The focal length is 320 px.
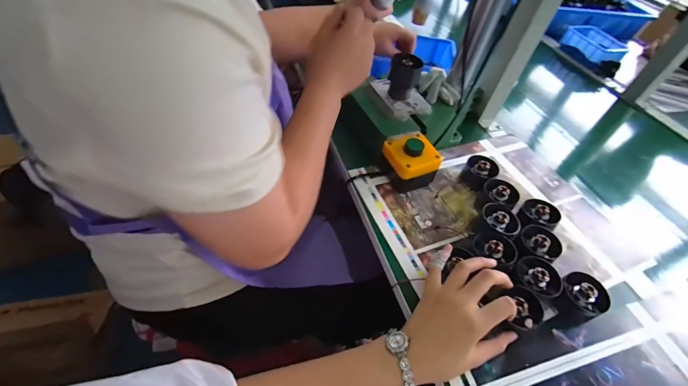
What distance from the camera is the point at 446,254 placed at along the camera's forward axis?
370mm

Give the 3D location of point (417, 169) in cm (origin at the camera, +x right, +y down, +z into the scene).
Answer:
(10.6, -3.4, 46.4)

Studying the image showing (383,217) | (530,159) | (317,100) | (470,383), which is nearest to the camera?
(470,383)

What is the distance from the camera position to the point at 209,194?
0.264 m

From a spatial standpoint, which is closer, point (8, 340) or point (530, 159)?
point (530, 159)

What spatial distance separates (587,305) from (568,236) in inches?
4.74

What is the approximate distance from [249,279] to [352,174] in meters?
0.217

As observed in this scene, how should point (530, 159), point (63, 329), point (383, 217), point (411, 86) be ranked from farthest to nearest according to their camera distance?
point (63, 329) → point (530, 159) → point (411, 86) → point (383, 217)

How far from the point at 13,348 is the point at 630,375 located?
3.931ft

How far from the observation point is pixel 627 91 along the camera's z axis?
2.529 ft

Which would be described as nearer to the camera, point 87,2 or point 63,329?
point 87,2

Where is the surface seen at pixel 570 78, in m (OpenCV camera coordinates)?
(0.636, -0.321, 0.905)

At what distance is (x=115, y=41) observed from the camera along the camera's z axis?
214mm

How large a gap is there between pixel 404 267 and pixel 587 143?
0.748m

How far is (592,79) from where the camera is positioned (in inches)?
34.07

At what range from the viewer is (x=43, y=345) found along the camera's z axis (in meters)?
0.826

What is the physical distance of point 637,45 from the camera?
993mm

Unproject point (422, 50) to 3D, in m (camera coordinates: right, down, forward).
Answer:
(0.178, -0.325, 0.736)

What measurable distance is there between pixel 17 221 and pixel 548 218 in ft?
4.461

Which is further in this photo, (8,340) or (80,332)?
(80,332)

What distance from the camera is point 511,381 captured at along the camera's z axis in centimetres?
33.6

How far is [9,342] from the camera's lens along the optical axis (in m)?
0.769

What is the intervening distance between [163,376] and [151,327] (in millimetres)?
338
